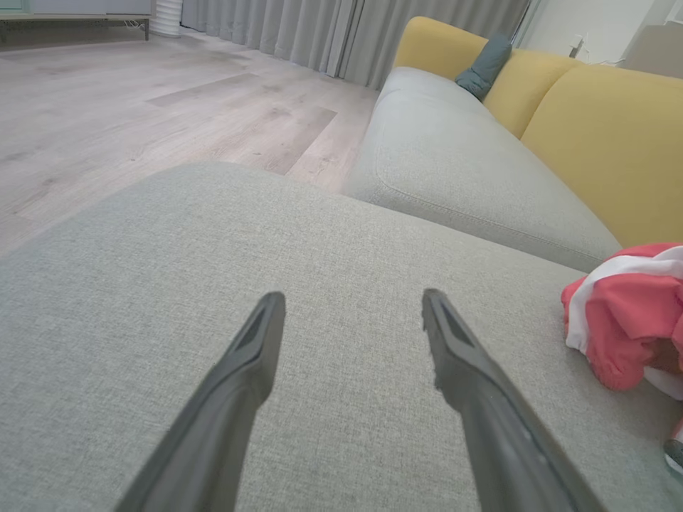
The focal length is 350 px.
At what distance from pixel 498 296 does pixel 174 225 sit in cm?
29.3

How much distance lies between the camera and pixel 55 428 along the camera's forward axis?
15.4cm

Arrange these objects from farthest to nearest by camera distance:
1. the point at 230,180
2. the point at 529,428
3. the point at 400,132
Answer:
the point at 400,132, the point at 230,180, the point at 529,428

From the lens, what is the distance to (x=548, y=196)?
712 mm

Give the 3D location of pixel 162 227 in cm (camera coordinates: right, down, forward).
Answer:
(-14.8, -2.4, 29.3)

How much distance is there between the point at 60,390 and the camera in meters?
0.168

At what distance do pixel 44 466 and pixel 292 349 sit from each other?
0.125 m

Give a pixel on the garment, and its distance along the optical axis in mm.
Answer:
[678,333], 205 mm

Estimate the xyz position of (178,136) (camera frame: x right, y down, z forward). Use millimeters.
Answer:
(-612, -449, 1339)

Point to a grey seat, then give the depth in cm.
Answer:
(464, 170), 68.0 cm

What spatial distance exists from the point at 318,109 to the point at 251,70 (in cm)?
80.7

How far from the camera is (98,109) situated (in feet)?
4.410

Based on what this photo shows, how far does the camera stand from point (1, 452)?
14.2cm

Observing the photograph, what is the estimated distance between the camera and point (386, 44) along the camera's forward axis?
10.713 feet

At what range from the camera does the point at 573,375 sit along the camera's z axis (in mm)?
252

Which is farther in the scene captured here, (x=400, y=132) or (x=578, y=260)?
(x=400, y=132)

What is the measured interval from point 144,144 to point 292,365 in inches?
50.37

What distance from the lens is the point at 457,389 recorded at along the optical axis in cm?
7.8

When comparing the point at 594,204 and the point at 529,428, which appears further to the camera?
the point at 594,204
